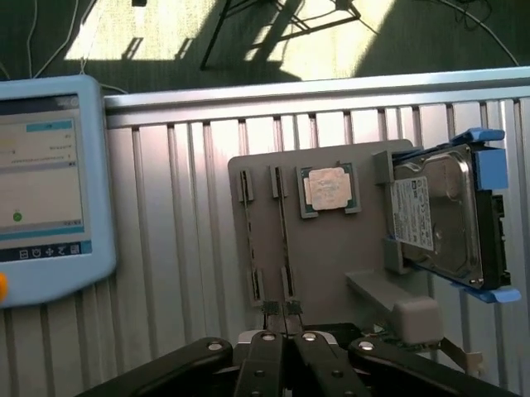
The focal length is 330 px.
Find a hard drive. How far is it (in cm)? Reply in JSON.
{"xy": [448, 221], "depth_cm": 24.2}
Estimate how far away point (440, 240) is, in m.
0.256
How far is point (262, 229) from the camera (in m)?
0.360
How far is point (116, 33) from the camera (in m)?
1.189
